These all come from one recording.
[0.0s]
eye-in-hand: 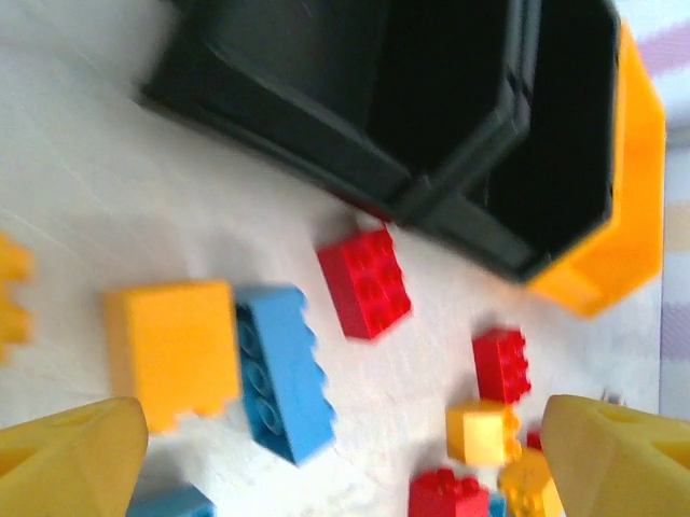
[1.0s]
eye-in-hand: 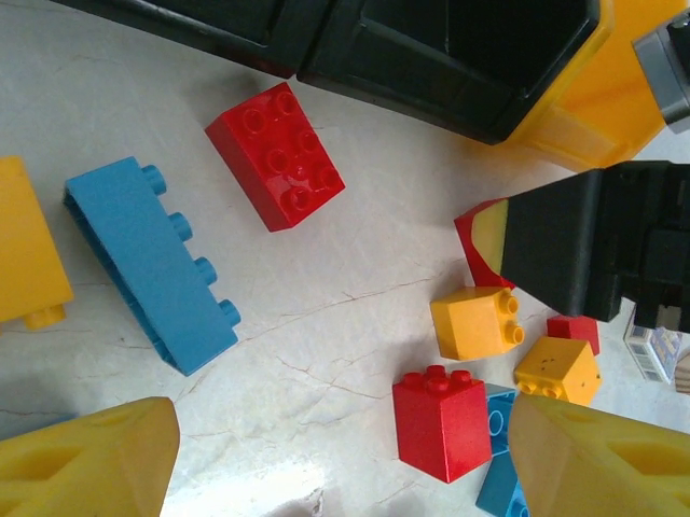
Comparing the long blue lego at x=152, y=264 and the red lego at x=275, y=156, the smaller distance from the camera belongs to the long blue lego.
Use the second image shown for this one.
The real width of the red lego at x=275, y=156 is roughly 3.6 centimetres.
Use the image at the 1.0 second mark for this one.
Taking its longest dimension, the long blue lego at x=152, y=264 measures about 6.2 centimetres.
